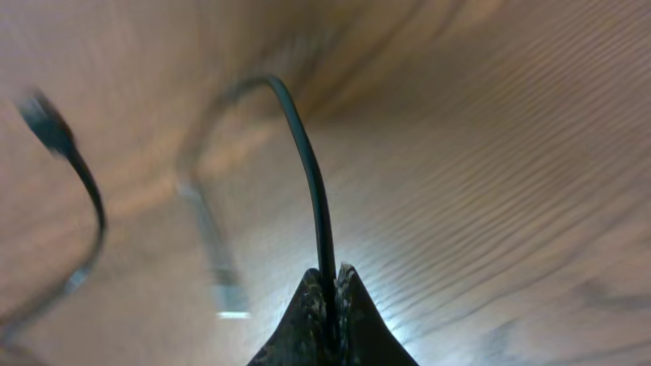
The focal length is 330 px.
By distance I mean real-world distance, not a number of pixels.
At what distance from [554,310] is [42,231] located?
35.6cm

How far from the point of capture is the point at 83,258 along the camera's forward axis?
0.231 m

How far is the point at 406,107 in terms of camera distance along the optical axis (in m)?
0.216

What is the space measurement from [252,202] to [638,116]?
10.05 inches

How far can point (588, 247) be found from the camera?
213mm

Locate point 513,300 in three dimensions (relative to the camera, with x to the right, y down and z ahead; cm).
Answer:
(12.7, 7.9, 21.7)

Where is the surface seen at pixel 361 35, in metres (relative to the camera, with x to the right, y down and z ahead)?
(0.026, -0.096, 0.216)

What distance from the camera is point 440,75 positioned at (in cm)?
21.4

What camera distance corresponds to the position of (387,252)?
220 millimetres

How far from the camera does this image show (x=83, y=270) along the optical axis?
0.759ft

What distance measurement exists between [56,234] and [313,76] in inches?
8.35

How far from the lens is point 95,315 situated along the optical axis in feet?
0.762

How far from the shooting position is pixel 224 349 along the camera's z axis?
22.8cm

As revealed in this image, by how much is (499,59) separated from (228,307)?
24.5 cm
